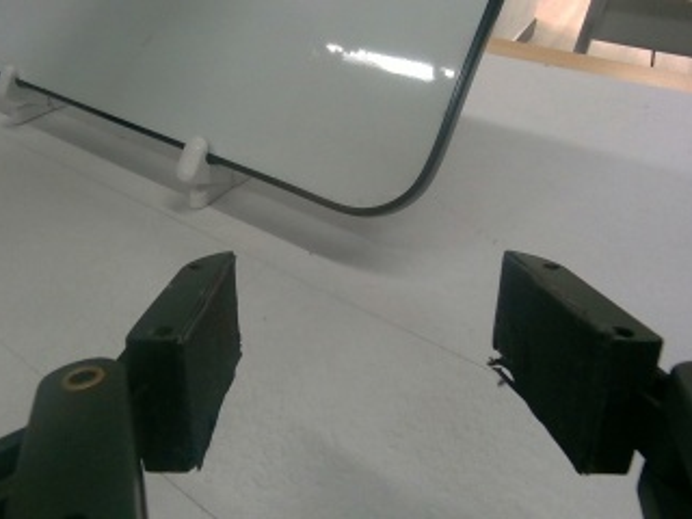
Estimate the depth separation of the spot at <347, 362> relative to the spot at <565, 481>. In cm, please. 2.9 cm.
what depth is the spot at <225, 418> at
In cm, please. 16.0 cm.
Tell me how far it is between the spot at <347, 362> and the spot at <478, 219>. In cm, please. 10.9 cm.
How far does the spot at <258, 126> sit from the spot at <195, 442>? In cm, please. 17.2 cm.
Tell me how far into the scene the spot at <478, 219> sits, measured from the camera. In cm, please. 24.1 cm.
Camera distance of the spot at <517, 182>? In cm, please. 26.5 cm.
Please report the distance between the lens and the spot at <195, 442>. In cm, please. 7.1 cm.
